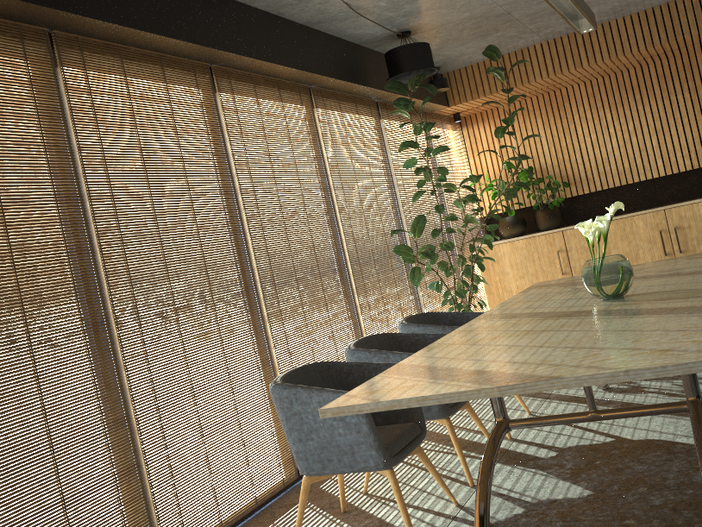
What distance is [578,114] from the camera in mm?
9943

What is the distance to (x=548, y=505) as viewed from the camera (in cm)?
403

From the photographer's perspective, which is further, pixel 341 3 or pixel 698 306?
pixel 341 3

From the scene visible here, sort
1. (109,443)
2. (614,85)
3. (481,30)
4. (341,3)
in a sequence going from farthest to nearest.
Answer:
(614,85), (481,30), (341,3), (109,443)

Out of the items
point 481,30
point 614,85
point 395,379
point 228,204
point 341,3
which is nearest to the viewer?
point 395,379

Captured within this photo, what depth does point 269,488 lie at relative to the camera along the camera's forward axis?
520 centimetres

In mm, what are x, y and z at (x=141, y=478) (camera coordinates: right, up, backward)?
(-1132, -1157, -4207)

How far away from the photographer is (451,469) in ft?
16.4

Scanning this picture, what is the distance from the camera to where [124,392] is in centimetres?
422

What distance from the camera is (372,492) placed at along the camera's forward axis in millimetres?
4912

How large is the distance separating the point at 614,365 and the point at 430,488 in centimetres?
236

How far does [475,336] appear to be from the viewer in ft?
13.5

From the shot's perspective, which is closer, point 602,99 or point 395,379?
point 395,379

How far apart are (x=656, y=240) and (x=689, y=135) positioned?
1.44 metres

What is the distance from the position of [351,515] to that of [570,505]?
1314mm

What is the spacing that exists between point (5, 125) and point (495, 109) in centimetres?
768

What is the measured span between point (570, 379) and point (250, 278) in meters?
3.22

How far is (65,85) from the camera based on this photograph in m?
4.24

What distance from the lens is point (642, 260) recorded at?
30.2 feet

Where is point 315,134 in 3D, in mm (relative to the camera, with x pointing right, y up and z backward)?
(-316, 1140, -6756)

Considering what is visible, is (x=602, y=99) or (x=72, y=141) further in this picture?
(x=602, y=99)

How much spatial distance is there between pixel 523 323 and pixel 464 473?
1229 mm

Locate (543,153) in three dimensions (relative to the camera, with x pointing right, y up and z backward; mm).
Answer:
(2613, 1496, -10247)
